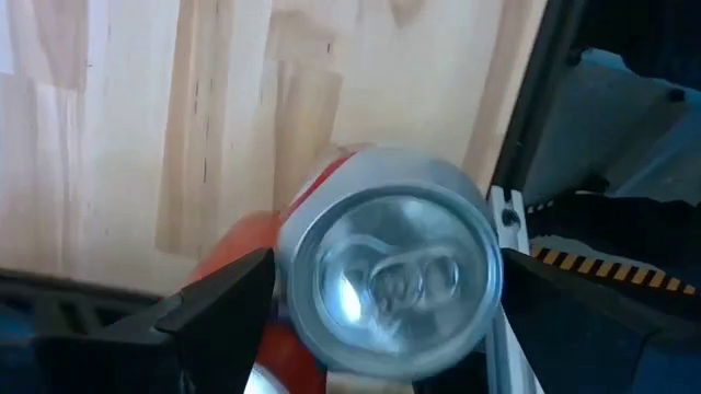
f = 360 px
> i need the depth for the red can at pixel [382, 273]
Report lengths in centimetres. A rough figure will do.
9 centimetres
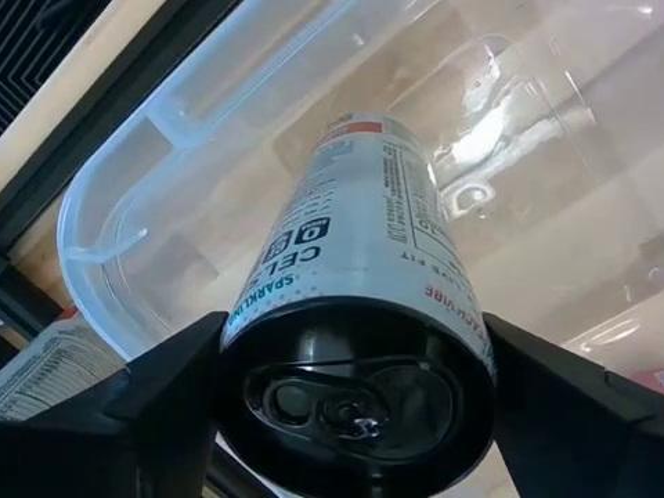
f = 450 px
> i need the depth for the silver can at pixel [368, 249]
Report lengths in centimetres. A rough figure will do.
9 centimetres
